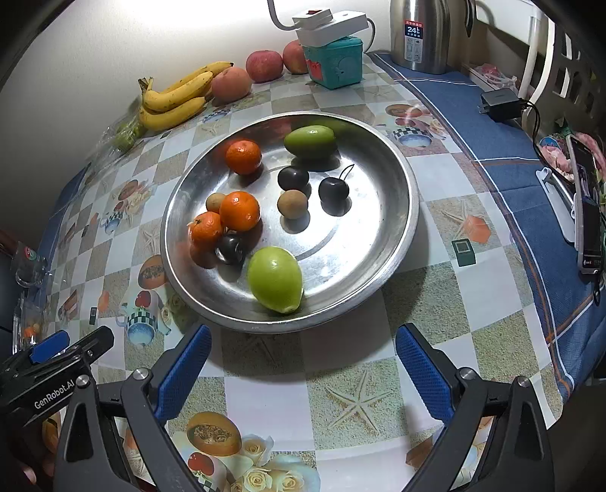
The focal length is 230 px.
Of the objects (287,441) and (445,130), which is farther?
(445,130)

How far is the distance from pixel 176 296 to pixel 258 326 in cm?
11.2

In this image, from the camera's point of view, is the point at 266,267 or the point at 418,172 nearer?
the point at 266,267

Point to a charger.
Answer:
(499, 103)

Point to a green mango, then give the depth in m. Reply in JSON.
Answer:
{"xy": [276, 279], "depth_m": 0.149}

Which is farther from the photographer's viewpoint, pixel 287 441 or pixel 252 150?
pixel 252 150

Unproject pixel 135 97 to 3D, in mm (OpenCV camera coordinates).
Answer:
(-424, -418, 365)

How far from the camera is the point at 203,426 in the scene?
0.146 m

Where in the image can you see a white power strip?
(336,29)

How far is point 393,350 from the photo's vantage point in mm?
152

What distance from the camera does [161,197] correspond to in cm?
26.8

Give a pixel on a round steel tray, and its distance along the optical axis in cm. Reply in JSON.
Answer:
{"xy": [401, 242], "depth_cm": 15.0}

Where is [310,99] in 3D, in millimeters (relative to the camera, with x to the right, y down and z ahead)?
(13, -246, 293)

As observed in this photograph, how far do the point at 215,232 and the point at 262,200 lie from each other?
6.0cm

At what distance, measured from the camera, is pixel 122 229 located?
0.872 ft

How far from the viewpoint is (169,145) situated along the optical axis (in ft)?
1.051

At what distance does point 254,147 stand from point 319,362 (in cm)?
21.7

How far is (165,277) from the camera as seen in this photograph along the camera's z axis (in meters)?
0.215

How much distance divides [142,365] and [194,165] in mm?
225

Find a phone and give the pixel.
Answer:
(589,223)

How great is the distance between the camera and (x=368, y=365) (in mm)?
151

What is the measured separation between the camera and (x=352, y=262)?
185 mm

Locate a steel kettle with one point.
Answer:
(418, 34)
